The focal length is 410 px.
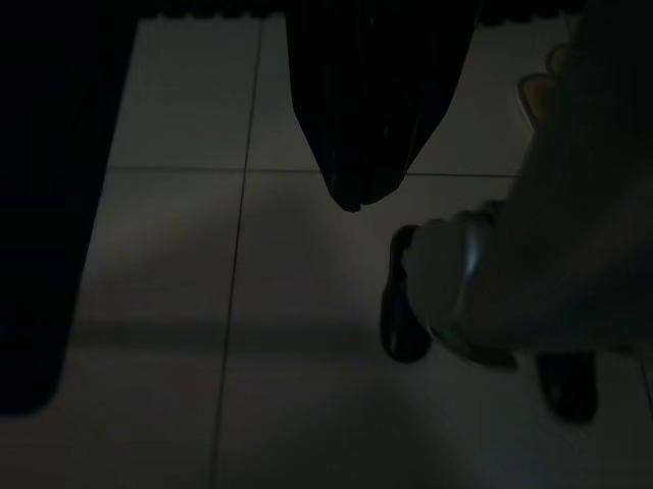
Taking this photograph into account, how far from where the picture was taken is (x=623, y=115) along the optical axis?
118mm

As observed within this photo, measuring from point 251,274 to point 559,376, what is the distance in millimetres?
451

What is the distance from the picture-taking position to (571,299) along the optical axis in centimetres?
15.1

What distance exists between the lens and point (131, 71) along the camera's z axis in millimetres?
686

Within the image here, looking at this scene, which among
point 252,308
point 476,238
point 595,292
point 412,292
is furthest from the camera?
point 252,308

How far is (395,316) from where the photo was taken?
552mm

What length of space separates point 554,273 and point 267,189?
517 millimetres

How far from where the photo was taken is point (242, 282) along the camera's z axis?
582 millimetres

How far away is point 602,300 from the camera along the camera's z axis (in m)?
0.141

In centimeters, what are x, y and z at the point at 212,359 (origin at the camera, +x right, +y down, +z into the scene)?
(-15.5, 14.6, 54.7)

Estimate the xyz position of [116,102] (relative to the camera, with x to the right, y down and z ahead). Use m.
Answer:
(-0.348, -0.247, 0.663)

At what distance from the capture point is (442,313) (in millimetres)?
258

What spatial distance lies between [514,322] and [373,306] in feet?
1.300

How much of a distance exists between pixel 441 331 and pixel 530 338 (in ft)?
0.265

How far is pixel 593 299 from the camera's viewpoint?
0.471ft

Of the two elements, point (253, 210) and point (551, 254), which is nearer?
point (551, 254)

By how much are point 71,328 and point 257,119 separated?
1.364ft

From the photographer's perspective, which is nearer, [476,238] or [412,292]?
[476,238]

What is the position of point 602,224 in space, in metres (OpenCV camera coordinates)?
(0.088, -0.009, 0.129)

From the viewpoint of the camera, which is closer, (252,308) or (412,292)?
(412,292)

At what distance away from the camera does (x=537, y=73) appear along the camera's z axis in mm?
709

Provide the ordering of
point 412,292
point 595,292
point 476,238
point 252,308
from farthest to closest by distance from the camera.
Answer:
point 252,308 → point 412,292 → point 476,238 → point 595,292
